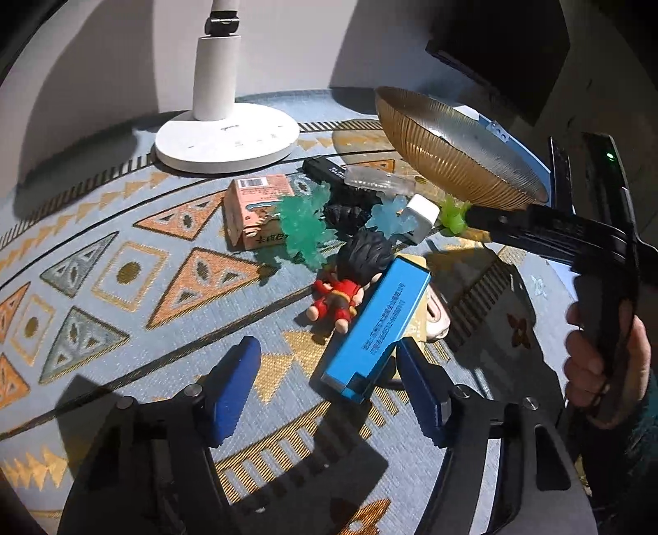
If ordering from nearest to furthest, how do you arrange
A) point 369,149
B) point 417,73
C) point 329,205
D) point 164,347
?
point 164,347
point 329,205
point 369,149
point 417,73

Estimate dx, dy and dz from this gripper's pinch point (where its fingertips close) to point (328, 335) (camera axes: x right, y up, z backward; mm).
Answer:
(2, 1, -6)

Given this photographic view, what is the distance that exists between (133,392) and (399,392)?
0.143 m

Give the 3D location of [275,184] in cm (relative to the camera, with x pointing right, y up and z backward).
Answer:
(-3.6, 6.4, -16.9)

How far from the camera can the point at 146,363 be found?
10.1 cm

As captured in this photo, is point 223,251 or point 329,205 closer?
point 223,251

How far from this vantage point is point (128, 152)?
0.614ft

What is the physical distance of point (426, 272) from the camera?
0.132m

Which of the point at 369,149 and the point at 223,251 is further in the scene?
the point at 369,149

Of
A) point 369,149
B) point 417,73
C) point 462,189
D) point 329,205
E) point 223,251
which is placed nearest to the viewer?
point 223,251

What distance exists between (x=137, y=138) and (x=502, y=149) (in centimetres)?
53.1

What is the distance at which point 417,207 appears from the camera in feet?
0.598

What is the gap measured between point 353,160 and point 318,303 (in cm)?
18.7

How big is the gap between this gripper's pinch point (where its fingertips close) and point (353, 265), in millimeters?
43

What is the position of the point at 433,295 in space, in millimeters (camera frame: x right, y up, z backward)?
(71, -14, -157)

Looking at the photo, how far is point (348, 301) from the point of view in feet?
0.427

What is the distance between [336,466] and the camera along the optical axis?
0.096m

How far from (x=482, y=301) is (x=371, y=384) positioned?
133mm

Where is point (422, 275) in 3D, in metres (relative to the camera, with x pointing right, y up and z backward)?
(0.053, -0.001, -0.131)

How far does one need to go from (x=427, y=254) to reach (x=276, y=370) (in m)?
0.147

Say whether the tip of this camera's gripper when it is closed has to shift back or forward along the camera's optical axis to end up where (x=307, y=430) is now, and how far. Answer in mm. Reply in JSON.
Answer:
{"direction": "back", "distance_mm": 26}

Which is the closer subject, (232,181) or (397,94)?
(232,181)

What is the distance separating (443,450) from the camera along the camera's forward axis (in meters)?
0.108

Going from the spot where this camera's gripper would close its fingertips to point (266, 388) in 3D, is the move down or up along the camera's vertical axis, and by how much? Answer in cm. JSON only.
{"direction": "down", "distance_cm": 2.1}

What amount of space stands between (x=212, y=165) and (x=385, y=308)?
17.2 centimetres

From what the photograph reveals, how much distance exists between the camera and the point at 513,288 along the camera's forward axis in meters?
0.203

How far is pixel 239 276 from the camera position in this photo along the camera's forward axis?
14.4 centimetres
